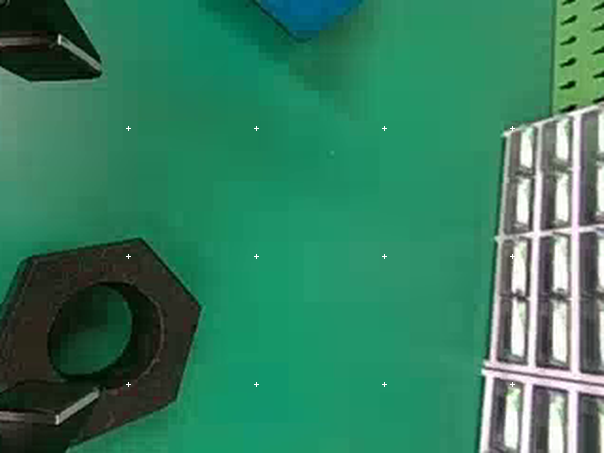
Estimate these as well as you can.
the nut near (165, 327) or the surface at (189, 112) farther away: surface at (189, 112)
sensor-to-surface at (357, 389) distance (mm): 354
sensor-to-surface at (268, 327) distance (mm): 303
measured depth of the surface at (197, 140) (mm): 281
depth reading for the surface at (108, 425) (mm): 184
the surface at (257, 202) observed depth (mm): 308
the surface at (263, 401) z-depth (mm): 293
